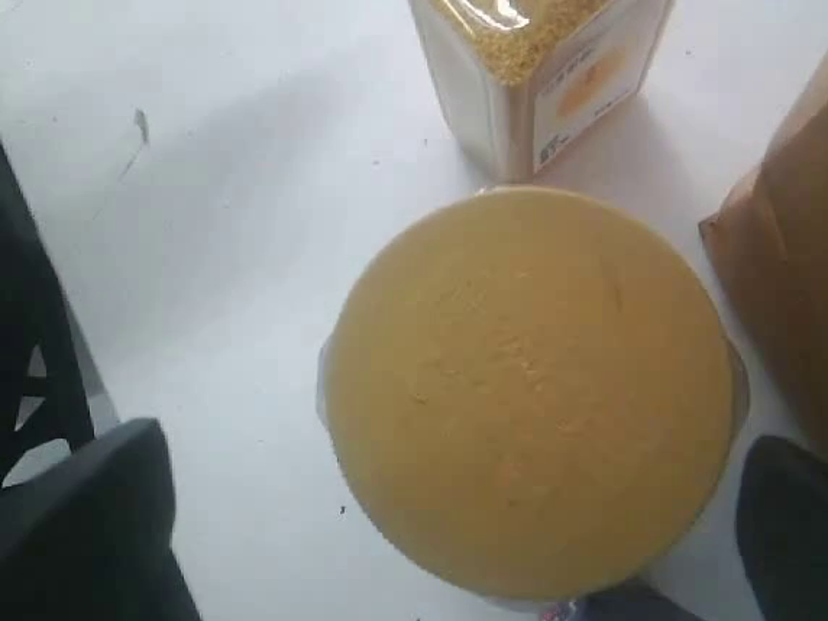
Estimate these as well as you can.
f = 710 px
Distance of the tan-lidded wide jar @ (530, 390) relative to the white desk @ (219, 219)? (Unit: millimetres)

237

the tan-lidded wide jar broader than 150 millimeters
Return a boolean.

false

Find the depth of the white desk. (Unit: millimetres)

341

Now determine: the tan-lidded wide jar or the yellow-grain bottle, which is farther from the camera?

yellow-grain bottle

